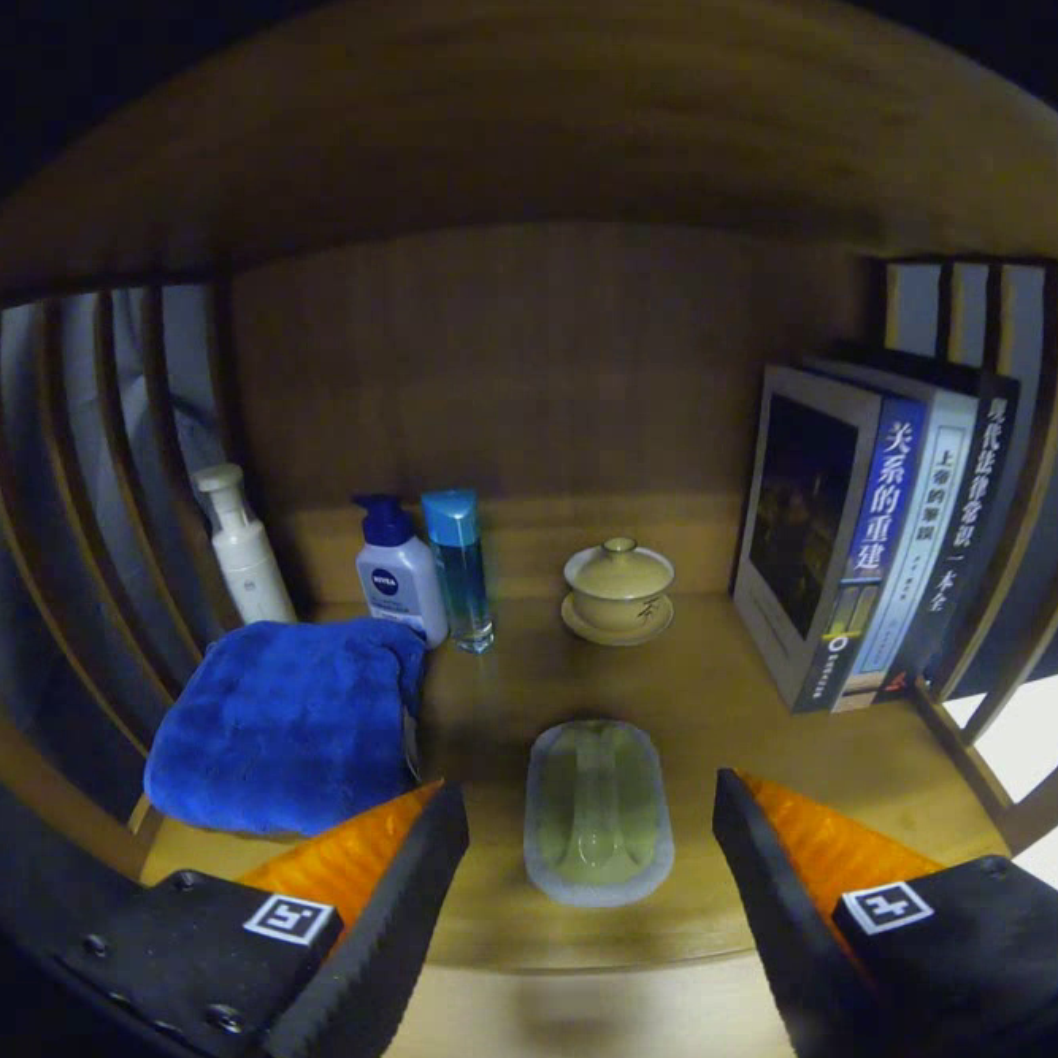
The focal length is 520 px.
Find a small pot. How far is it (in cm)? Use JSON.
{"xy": [619, 575], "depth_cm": 38.9}
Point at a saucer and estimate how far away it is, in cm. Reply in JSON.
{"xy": [584, 630], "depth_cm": 41.4}
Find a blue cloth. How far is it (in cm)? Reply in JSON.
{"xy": [281, 733], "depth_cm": 24.7}
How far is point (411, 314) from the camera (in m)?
0.332
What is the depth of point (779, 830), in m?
0.106
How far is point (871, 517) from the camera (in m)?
0.255
